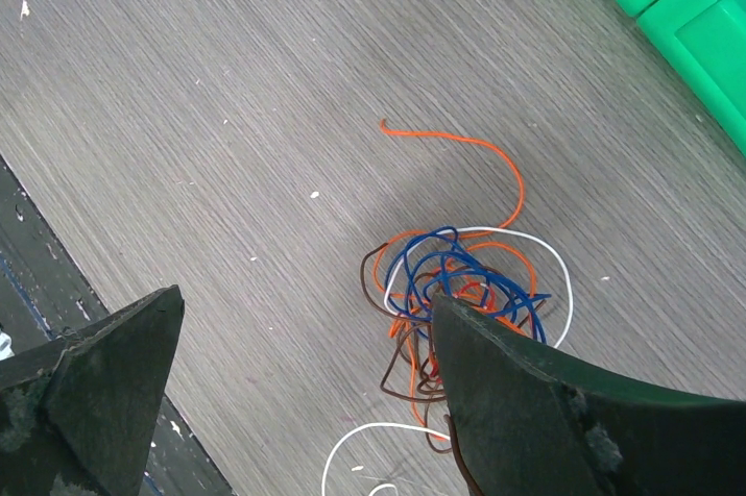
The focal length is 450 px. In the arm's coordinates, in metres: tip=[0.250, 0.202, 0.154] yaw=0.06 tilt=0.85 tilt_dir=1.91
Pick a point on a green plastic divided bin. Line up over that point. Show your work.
Green plastic divided bin: pixel (699, 30)
Going straight down, the gripper lands at: (377, 262)
Error right in the image ≈ 0.144 m
Error up in the image ≈ 0.108 m
Image right, in the arm's axes = (cos(yaw), sin(yaw)) = (cos(0.06), sin(0.06)) = (0.998, 0.060)
Image up, in the arm's axes = (-sin(yaw), cos(yaw)) = (-0.060, 0.998)
Move = error right × image right + error up × image up = 0.144 × (0.998, 0.060) + 0.108 × (-0.060, 0.998) = (0.137, 0.116) m
Goal = tip + move = (0.250, 0.202) + (0.137, 0.116) = (0.387, 0.318) m
Length of the move = √(0.137² + 0.116²) = 0.180 m
Already lined up (within 0.02 m)? 0.180 ≥ 0.02, so no
